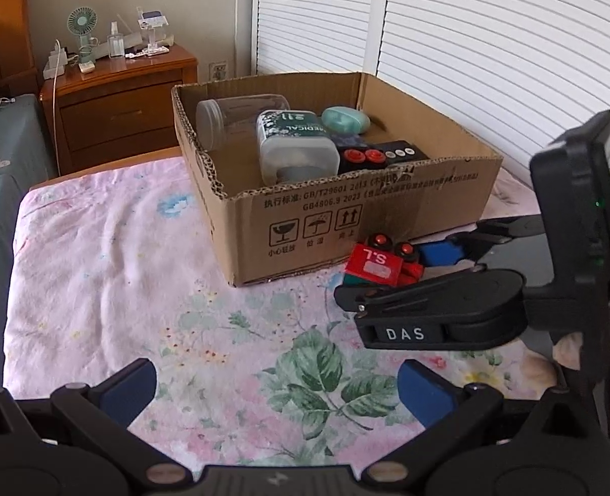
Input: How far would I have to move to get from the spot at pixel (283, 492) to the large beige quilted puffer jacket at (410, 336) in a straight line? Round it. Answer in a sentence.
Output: I don't see a large beige quilted puffer jacket.
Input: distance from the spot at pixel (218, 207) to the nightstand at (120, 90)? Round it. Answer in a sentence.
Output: Measured in 3D, the distance from the spot at pixel (218, 207) to the nightstand at (120, 90) is 95 cm.
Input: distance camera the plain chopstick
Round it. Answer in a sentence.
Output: No plain chopstick in view, so I can't say.
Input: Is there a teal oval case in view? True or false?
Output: true
